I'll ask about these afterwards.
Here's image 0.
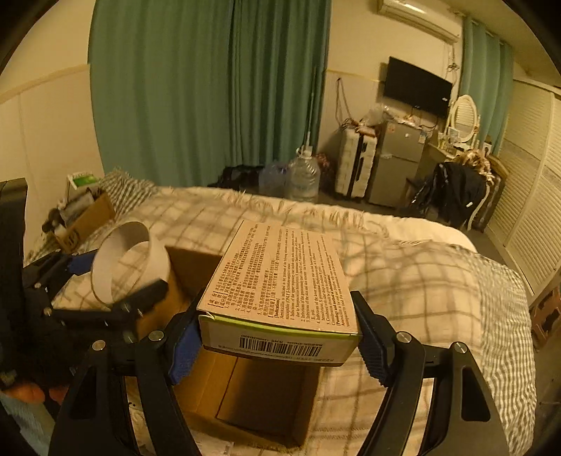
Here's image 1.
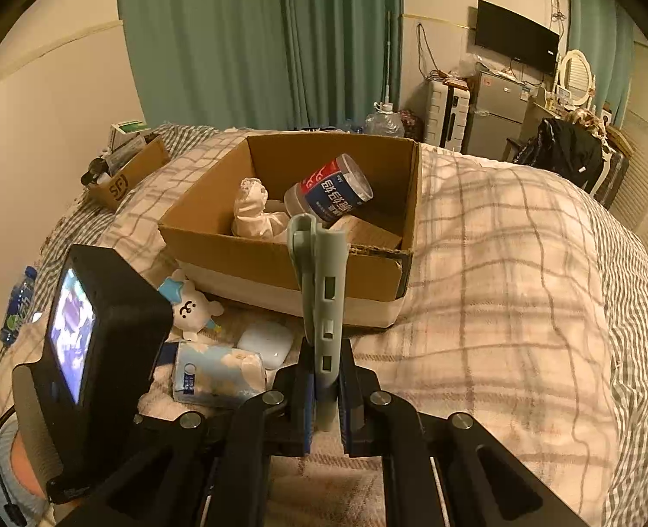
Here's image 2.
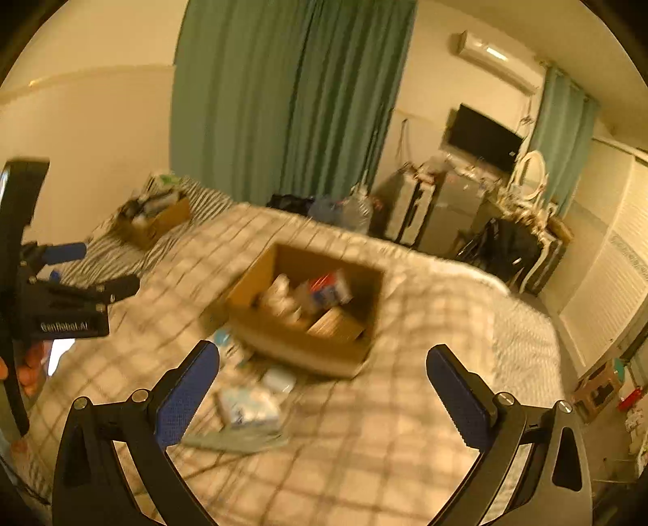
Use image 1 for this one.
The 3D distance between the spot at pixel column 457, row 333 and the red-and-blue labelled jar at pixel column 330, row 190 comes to 7.4 in.
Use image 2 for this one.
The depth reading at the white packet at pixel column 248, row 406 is 10.7 in.
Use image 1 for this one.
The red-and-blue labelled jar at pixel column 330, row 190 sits 10.9 in from the camera.
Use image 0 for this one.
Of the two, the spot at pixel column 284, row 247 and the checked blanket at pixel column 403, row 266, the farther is the checked blanket at pixel column 403, row 266.
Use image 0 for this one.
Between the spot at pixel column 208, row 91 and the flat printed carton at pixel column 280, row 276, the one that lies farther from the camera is the spot at pixel column 208, row 91.
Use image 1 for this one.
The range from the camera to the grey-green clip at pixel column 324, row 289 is 3.0 in.
